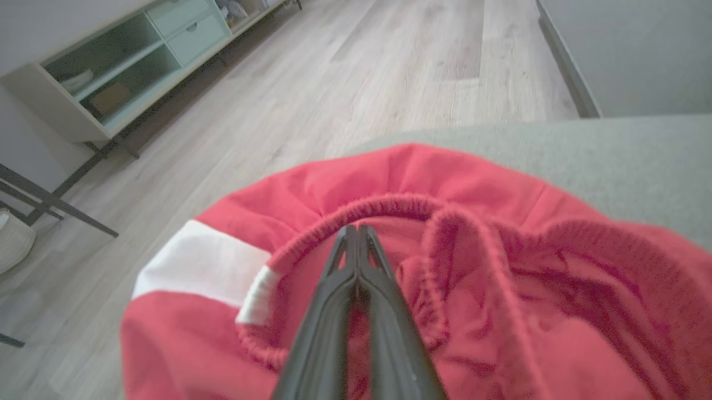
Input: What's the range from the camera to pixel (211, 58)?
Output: 1.92 meters
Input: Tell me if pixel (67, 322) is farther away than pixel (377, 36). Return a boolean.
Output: false
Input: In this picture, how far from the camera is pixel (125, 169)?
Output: 1.26 meters
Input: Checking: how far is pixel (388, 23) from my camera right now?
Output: 1.51 meters
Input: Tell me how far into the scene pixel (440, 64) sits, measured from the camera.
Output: 1.07 meters
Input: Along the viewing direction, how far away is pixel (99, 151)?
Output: 1.41 meters
